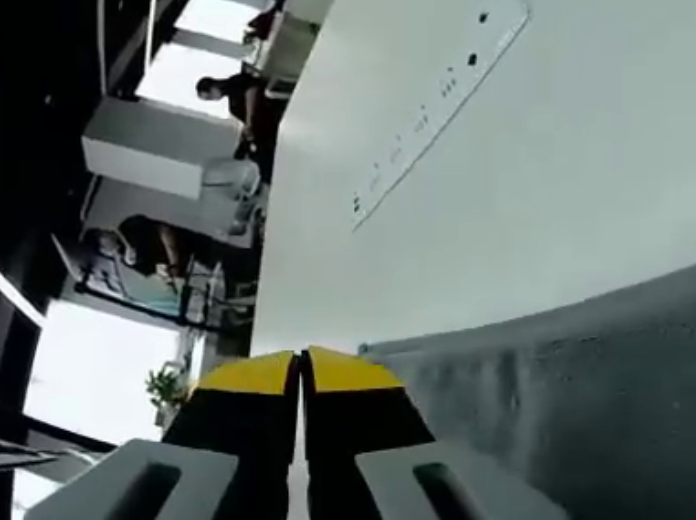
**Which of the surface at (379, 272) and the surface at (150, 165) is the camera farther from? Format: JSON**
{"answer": "surface at (150, 165)"}

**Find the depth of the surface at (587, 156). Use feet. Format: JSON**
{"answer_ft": 0.5}

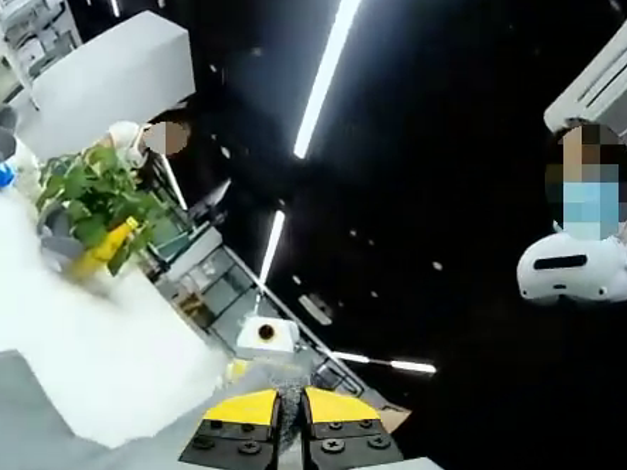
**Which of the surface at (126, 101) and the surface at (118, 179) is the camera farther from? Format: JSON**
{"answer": "surface at (126, 101)"}

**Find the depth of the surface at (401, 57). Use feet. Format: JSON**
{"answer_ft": 6.2}

